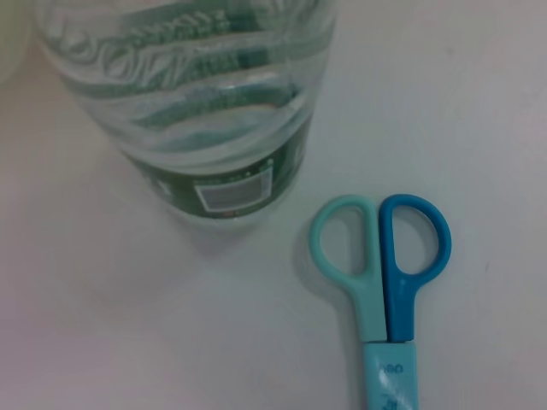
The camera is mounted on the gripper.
Query: Could you work out the distance between the spot at pixel (538, 306) and the bottle at (189, 102)? Use mm.
Result: roughly 165 mm
Query: What is the distance between the camera and the bottle at (189, 102)? Use mm.
Result: roughly 98 mm
Query: How far does the handles at (388, 283) lie from the point of view of this shot? Use mm.
Result: roughly 195 mm
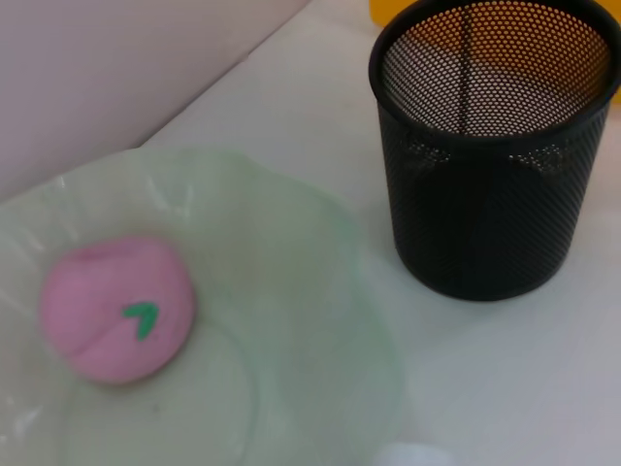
Query: Could you work out the distance between the pale green fruit plate at (292, 290) and the pink peach at (116, 309)? Use mm.
Result: roughly 81 mm
Query: What is the distance between the camera and the spot at pixel (520, 416)? Use mm.
Result: roughly 233 mm
Query: How far does the pink peach at (116, 309) lie from the point of view of this shot? Use mm.
Result: roughly 246 mm
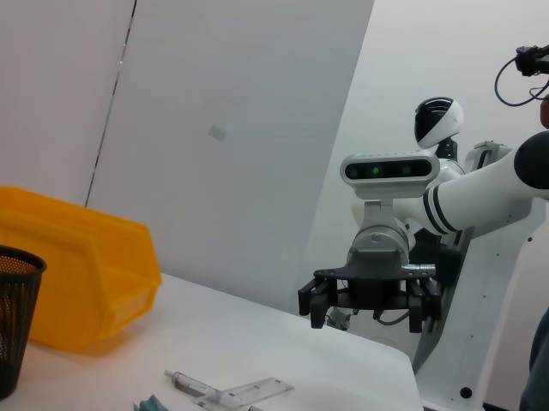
Query: Could you work out the distance between the spot at pixel (93, 149) and the spot at pixel (233, 152)? Use mm.
Result: roughly 242 mm
Query: What is the distance between the camera and the spot at pixel (190, 83)? Use mm.
Result: roughly 910 mm
Query: How far does the spot at pixel (472, 363) lie from the point of view of this shot? Use mm.
Result: roughly 2010 mm
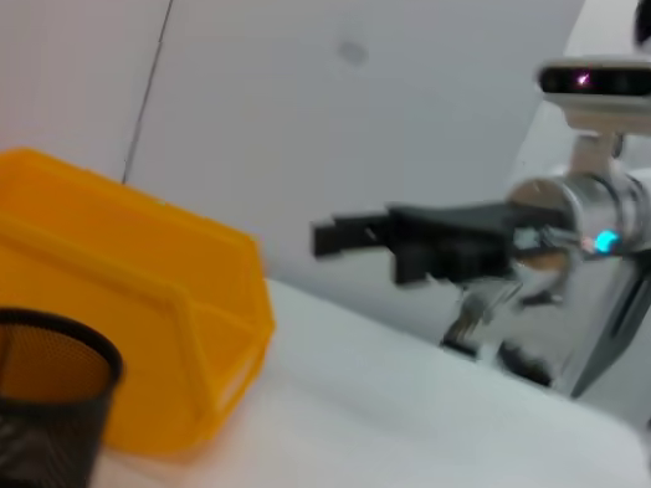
Query: Could you work out the distance between the pen holder at (15, 422) and the bin at (112, 298)? Use mm.
Result: roughly 126 mm
Query: What is the distance between the camera and the pen holder at (15, 422)? Use mm.
Result: roughly 301 mm
Query: How far does the bin at (112, 298) lie from the point of view of this shot? Use mm.
Result: roughly 420 mm
